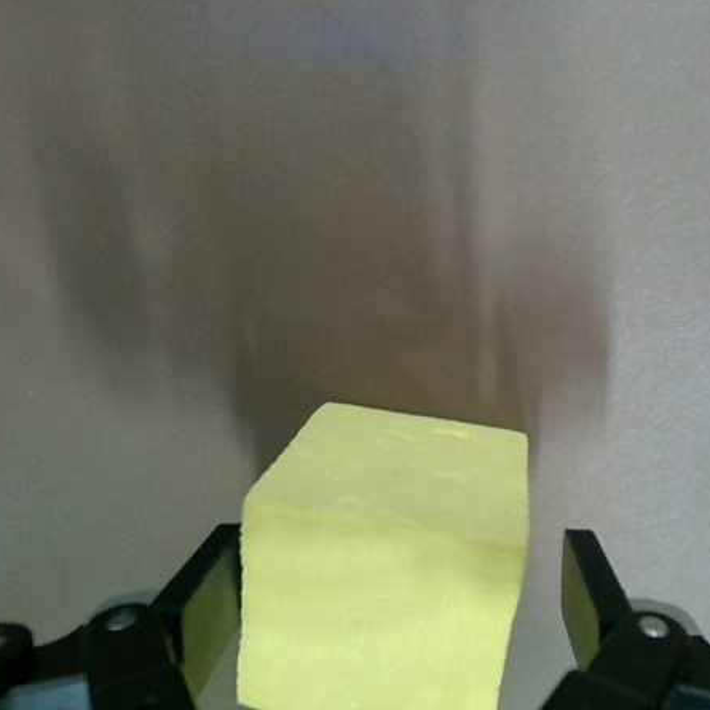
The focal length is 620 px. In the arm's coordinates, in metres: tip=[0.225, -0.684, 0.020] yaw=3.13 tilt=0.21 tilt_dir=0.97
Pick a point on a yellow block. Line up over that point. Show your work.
Yellow block: pixel (386, 576)
Going straight down, the gripper lands at: (406, 567)
Offset right in the picture ≈ 0.003 m
Offset up in the picture ≈ 0.022 m
Picture right, in the arm's axes = (cos(yaw), sin(yaw)) = (cos(3.13), sin(3.13)) = (-1.000, 0.012)
Picture up, in the arm's axes = (-sin(yaw), cos(yaw)) = (-0.012, -1.000)
Move = offset right × picture right + offset up × picture up = 0.003 × (-1.000, 0.012) + 0.022 × (-0.012, -1.000) = (-0.003, -0.022) m
Target = tip + move = (0.225, -0.684) + (-0.003, -0.022) = (0.222, -0.706) m
Distance to move = √((-0.003)² + (-0.022)²) = 0.022 m
Lined up already (within 0.02 m)? 0.022 ≥ 0.02, so no
